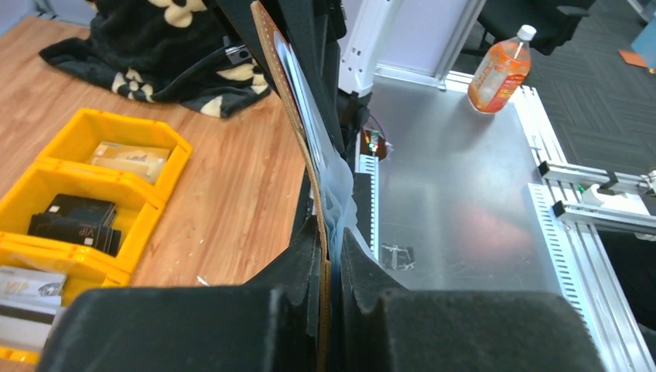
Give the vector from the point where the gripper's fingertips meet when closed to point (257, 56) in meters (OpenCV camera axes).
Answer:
(-0.038, -0.087, 0.023)

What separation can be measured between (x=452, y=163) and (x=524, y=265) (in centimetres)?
24.4

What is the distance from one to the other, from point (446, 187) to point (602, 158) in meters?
2.153

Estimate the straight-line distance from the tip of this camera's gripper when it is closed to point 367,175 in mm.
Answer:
520

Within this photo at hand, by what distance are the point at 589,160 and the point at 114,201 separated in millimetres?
2591

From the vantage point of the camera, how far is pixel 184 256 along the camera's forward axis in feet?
1.682

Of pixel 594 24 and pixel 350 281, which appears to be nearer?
pixel 350 281

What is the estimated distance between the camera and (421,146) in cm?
73.8

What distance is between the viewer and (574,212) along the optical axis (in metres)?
0.668

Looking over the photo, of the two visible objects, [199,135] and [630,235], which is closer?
[199,135]

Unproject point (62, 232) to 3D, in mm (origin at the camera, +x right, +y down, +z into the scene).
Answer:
(-385, 60, 468)

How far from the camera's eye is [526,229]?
25.72 inches

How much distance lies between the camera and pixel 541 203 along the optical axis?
701 millimetres

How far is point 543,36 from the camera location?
6.595 ft

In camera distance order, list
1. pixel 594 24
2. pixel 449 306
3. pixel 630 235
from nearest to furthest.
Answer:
1. pixel 449 306
2. pixel 630 235
3. pixel 594 24

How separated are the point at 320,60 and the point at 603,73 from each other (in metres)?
3.688

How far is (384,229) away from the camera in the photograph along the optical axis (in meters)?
0.597

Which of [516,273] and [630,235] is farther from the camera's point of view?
[630,235]

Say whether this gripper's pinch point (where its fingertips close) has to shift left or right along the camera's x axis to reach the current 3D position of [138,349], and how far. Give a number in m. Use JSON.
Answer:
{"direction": "left", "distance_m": 0.017}

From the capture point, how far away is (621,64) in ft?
9.858

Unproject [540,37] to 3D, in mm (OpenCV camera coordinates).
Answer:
(1258, -924, 2012)

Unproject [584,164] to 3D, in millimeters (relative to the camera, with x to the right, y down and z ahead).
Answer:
(1600, -158, 2110)

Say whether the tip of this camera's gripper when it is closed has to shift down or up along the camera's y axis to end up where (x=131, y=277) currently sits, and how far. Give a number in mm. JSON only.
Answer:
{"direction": "down", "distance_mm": 109}

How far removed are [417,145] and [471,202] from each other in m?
0.169

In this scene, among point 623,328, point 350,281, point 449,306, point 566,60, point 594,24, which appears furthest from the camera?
point 594,24

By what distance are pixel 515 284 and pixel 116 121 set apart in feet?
2.411

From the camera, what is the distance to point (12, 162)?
0.554 m
